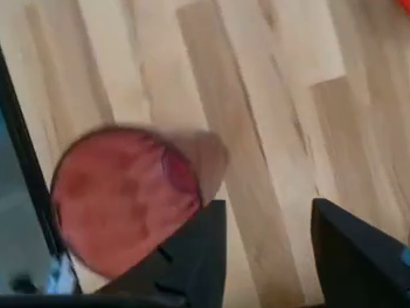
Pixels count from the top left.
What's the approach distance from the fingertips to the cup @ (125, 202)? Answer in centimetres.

9.9

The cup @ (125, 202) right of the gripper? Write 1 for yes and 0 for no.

0

